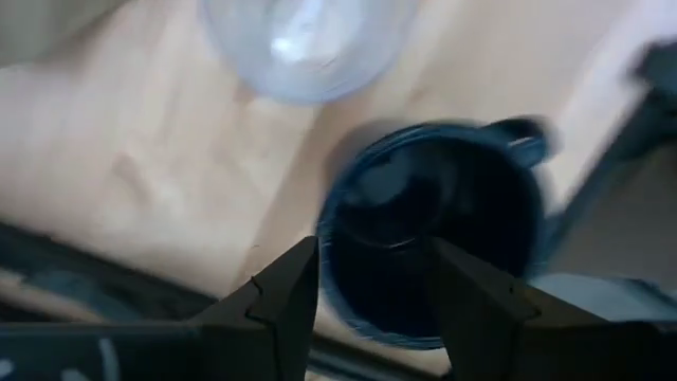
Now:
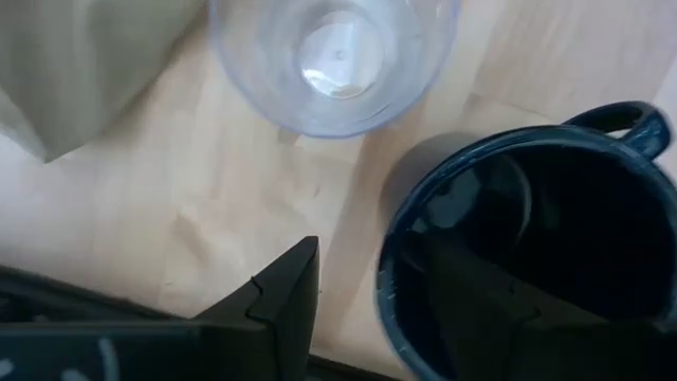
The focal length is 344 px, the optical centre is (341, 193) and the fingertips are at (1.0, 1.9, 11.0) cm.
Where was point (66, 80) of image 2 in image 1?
out of view
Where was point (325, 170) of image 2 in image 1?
[275, 135]
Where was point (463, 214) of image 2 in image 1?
[393, 188]
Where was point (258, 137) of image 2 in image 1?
[215, 92]
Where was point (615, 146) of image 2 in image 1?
[510, 152]
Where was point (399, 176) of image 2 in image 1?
[342, 149]
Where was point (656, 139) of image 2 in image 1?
[536, 151]
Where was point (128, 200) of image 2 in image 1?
[66, 130]
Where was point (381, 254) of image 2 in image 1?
[319, 218]
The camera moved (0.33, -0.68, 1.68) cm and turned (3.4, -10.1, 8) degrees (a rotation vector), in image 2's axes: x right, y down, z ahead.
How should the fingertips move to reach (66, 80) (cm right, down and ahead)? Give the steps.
In image 1: out of view, so can't triangulate
Depth ≈ 16.3 cm
Right of the camera ≈ -13.3 cm
Down from the camera ≈ -5.4 cm
From the fingertips = (right, down, depth) − fingertips = (-13.3, -5.4, 16.3) − (1.0, 1.9, 11.0) = (-14.3, -7.3, 5.3) cm
Between the fingers? no
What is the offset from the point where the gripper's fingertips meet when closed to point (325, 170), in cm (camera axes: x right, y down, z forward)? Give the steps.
In image 1: (275, 135)
Lens distortion: small
Corrected for the turn = (275, 135) rotated by (-3.4, 10.1, -8) degrees = (331, 162)
Shift in y = 162 − 170 = -8 px, too small to triangulate
Depth ≈ 19.4 cm
Right of the camera = (x − centre x) × depth / focal length = (325 − 341) × 19.4 / 344 = -0.9 cm
Down from the camera = (y − centre y) × depth / focal length = (170 − 193) × 19.4 / 344 = -1.3 cm
From the fingertips = (right, down, depth) − fingertips = (-0.9, -1.3, 19.4) − (1.0, 1.9, 11.0) = (-1.9, -3.2, 8.4) cm
Between the fingers? no
